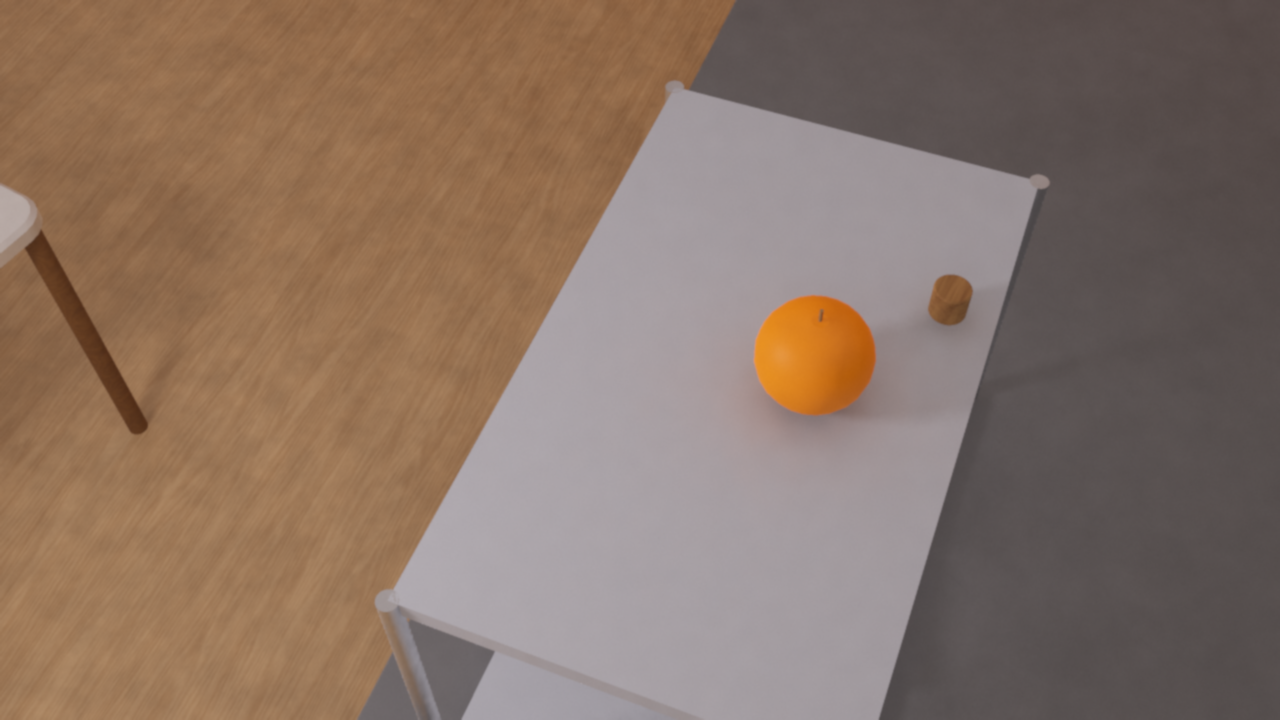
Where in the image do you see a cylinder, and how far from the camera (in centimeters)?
[950, 299], 89.3 centimeters

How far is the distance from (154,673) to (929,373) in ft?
4.128

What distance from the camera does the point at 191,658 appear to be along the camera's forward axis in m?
1.751

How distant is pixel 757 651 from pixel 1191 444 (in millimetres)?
597

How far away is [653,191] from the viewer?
99.0 centimetres

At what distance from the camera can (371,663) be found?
1744mm

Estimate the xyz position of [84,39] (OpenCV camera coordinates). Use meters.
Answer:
(-1.054, -0.608, 2.506)

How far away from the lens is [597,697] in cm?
102.6

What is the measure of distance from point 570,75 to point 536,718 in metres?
1.627

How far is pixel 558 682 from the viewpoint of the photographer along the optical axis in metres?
1.034

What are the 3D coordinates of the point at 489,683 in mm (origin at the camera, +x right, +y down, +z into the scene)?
(-118, 253, 1034)

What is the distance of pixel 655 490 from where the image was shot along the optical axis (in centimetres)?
83.4

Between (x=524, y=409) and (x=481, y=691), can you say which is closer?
(x=524, y=409)

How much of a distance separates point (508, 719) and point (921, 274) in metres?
0.459

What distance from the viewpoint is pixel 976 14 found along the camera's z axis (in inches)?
60.48

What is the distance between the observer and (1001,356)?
1239mm

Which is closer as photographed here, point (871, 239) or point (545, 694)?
point (871, 239)

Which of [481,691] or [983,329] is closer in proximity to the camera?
[983,329]
